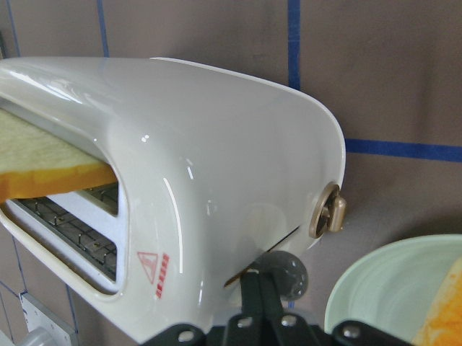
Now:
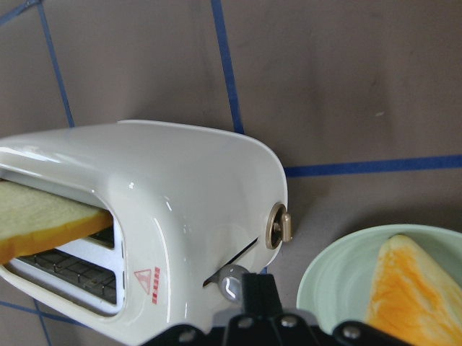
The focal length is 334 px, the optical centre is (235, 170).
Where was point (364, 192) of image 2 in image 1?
[446, 186]
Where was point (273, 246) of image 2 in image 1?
[317, 235]
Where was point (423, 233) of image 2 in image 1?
out of view
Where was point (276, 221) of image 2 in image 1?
[326, 205]
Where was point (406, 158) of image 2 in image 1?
out of view
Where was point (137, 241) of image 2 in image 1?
[144, 214]
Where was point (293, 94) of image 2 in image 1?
[374, 45]
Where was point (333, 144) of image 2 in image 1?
[418, 118]
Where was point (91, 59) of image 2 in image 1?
out of view
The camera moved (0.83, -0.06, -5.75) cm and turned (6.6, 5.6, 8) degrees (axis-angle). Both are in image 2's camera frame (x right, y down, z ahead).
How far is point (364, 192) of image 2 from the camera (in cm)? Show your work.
Match in image 1: (446, 186)
Lens distortion: small
Corrected for the turn = (446, 186) rotated by (-6.6, -5.6, -8) degrees = (407, 197)
Shift in x = 407 − 364 = 43 px
Pixels from centre = 407 − 235 = 172 px
Depth = (focal length × move right − pixels from centre × move ahead) / shift = (334 × 0.83 − 172 × (-5.75)) / 43 = (277.22 − (-989)) / 43 = 1266.22 / 43 = 29.4 cm
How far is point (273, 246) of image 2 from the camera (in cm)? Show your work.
Match in image 1: (317, 235)
Lens distortion: small
Corrected for the turn = (317, 235) rotated by (-6.6, -5.6, -8) degrees = (296, 264)
Shift in x = 296 − 273 = 23 px
Pixels from centre = 296 − 235 = 61 px
Depth = (focal length × move right − pixels from centre × move ahead) / shift = (334 × 0.83 − 61 × (-5.75)) / 23 = (277.22 − (-350.75)) / 23 = 627.97 / 23 = 27.3 cm
